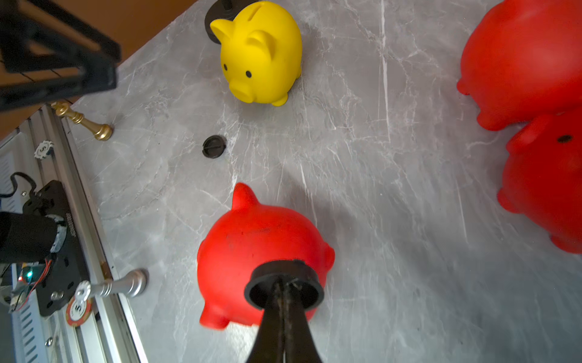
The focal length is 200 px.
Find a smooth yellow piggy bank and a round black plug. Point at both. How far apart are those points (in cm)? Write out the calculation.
Smooth yellow piggy bank: at (262, 53), depth ≈ 22.6 cm
Round black plug: at (268, 276), depth ≈ 8.6 cm
Offset across the image ≈ 16.8 cm
Depth offset = 22.6 − 8.6 = 14.0 cm
Total distance = √(offset across the image² + depth offset²) = √(16.8² + 14.0²) = 21.9 cm
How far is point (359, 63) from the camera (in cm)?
30.4
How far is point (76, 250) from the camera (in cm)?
30.0
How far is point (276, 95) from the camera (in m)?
0.273
